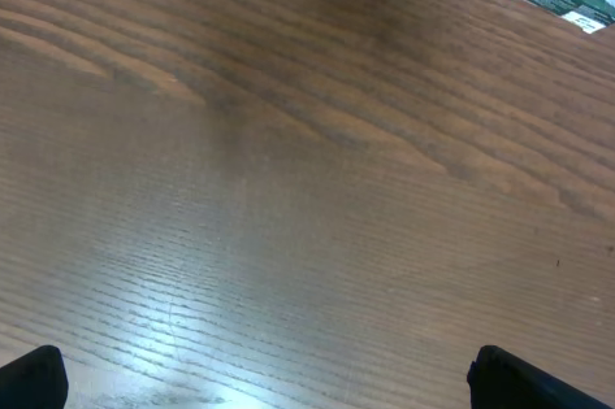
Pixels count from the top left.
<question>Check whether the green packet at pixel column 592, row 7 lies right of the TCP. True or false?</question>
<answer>true</answer>
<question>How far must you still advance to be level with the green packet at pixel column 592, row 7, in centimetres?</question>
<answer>20.9 centimetres</answer>
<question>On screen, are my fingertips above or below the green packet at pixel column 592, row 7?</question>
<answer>below</answer>
